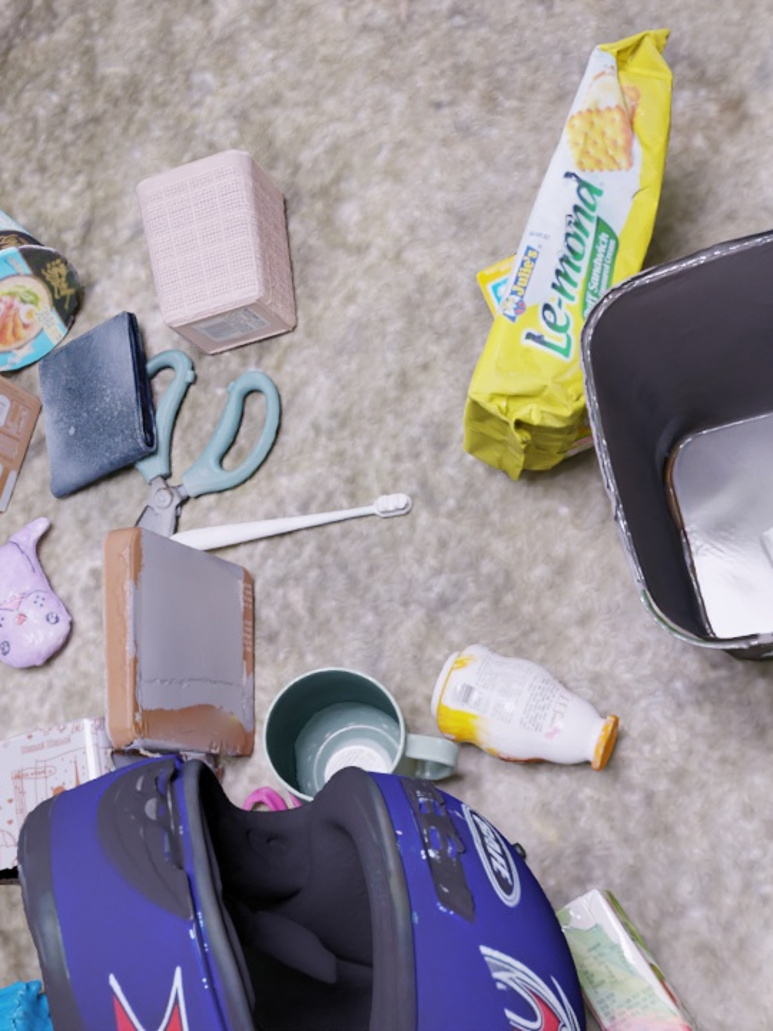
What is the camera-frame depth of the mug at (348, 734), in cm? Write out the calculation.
Opposite edges: (272, 771), (455, 743)
Physical size across the line of sight ~ 11.3 cm
Apparent size = sqrt((455 - 272)**2 + (771 - 743)**2) = 185 px
Focal length ~ 1310 px
Distance from the camera = focal length * physical size / apparent size = 1310 * 11.3 / 185 = 80.0 cm
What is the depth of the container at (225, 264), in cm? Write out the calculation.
Opposite edges: (203, 157), (241, 345)
Physical size across the line of sight ~ 13.8 cm
Apparent size = sqrt((241 - 203)**2 + (345 - 157)**2) = 192 px
Distance from the camera = focal length * physical size / apparent size = 1310 * 13.8 / 192 = 94.2 cm
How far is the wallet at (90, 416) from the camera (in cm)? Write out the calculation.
Opposite edges: (130, 313), (57, 497)
Physical size across the line of sight ~ 14.8 cm
Apparent size = sqrt((130 - 57)**2 + (497 - 313)**2) = 198 px
Distance from the camera = focal length * physical size / apparent size = 1310 * 14.8 / 198 = 97.9 cm
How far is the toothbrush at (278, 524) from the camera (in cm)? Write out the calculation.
Opposite edges: (182, 543), (413, 502)
Physical size across the line of sight ~ 16.3 cm
Apparent size = sqrt((413 - 182)**2 + (543 - 502)**2) = 235 px
Distance from the camera = focal length * physical size / apparent size = 1310 * 16.3 / 235 = 90.9 cm
